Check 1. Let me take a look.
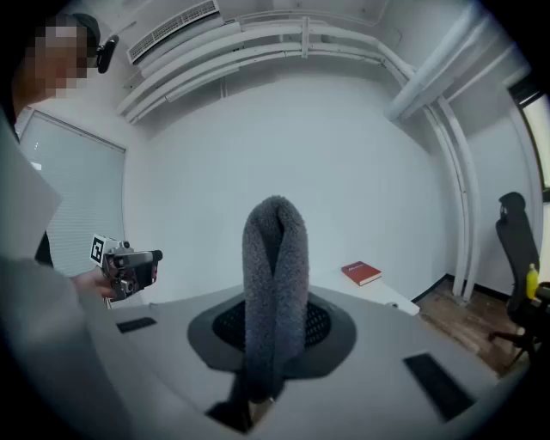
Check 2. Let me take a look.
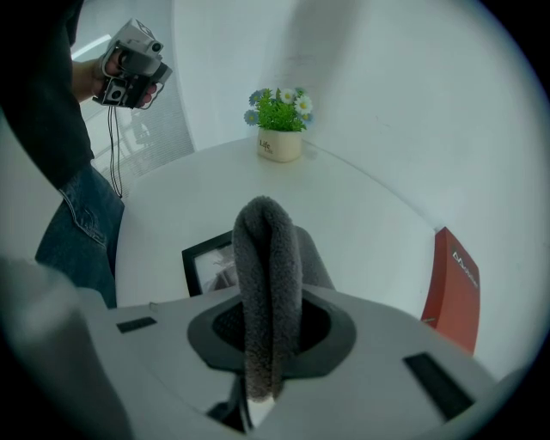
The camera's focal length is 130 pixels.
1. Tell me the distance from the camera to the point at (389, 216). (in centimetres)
Around 21 cm
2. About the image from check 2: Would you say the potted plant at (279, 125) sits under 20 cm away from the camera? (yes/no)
No
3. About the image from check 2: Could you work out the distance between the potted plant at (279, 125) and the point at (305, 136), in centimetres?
Around 20 cm
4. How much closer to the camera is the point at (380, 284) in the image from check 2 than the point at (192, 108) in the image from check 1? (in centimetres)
90 cm
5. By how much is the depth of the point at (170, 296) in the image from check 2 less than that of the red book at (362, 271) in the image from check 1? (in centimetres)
60 cm
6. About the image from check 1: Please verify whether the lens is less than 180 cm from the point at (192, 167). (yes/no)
Yes
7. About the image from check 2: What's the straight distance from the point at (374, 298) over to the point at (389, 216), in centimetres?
Around 17 cm
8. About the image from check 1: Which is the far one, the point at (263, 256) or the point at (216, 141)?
The point at (216, 141)
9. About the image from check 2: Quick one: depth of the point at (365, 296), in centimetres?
Around 13 cm
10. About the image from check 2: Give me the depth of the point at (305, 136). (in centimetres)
Around 43 cm
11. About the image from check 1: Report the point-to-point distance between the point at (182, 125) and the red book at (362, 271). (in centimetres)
Around 211 cm
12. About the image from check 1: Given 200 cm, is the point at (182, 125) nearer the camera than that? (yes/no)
Yes
